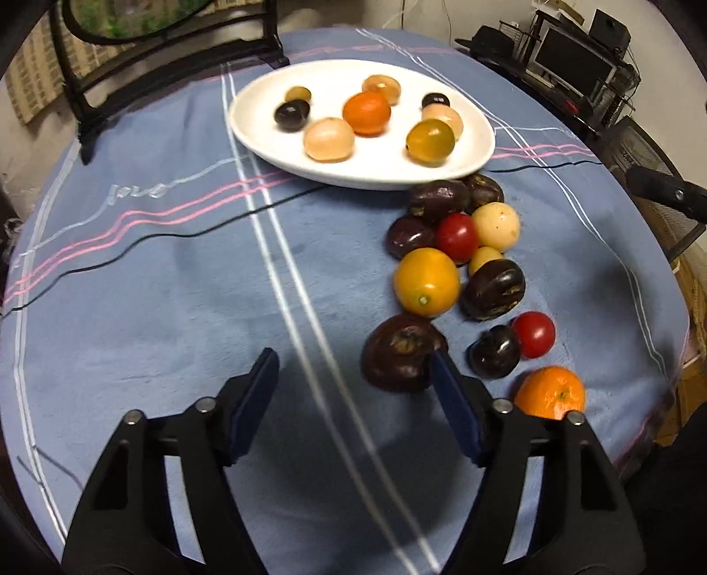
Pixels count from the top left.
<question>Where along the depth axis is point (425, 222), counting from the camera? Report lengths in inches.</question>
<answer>6.6 inches.</answer>
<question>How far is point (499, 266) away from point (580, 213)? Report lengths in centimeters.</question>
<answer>20.1 centimeters.</answer>
